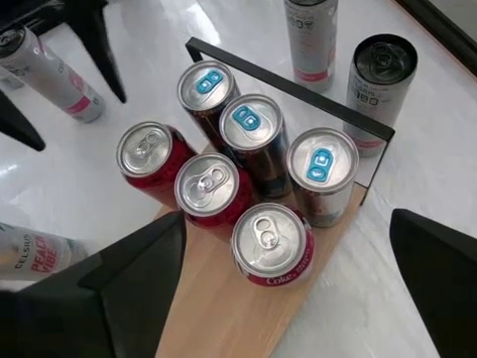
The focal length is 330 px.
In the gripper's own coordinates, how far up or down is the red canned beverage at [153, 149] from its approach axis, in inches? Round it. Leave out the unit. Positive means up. -1
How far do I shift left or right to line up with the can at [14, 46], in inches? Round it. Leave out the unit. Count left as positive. +12
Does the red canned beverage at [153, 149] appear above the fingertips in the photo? yes
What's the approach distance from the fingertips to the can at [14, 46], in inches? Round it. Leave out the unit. 13
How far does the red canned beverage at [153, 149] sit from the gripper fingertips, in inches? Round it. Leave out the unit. 8
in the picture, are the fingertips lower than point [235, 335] no
